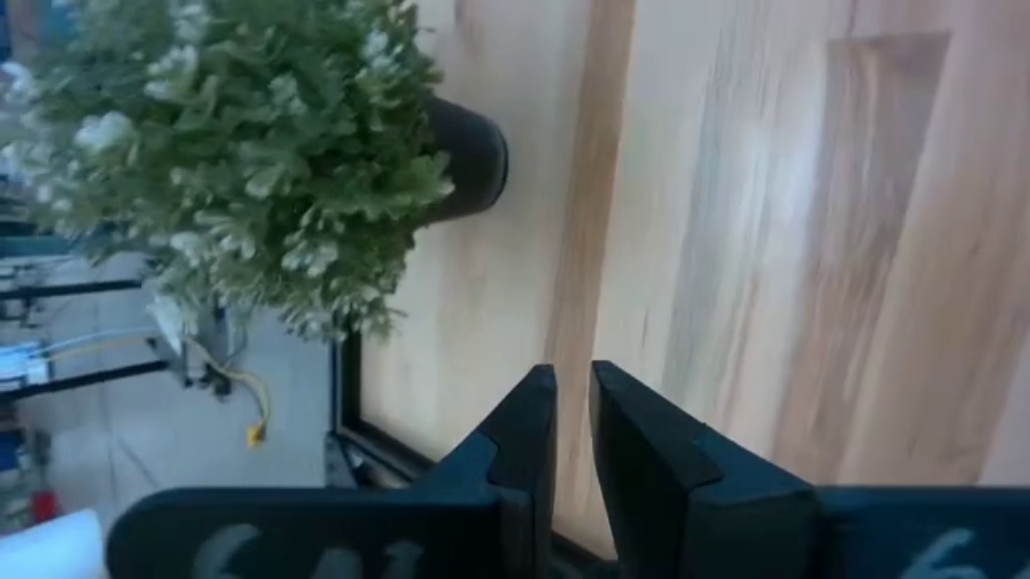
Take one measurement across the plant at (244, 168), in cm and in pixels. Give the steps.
Actual span ~ 15.7 cm
Edges: (10, 168), (443, 168)
Span in the image = 443 - 10 = 433 px
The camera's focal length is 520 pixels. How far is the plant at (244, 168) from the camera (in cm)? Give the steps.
Distance = focal length * actual span / span in the image = 520 * 15.7 / 433 = 18.9 cm
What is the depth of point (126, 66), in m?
0.170
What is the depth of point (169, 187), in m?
0.189
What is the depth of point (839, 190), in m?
0.219
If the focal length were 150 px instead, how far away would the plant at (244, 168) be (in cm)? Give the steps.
Distance = focal length * actual span / span in the image = 150 * 15.7 / 433 = 5.4 cm
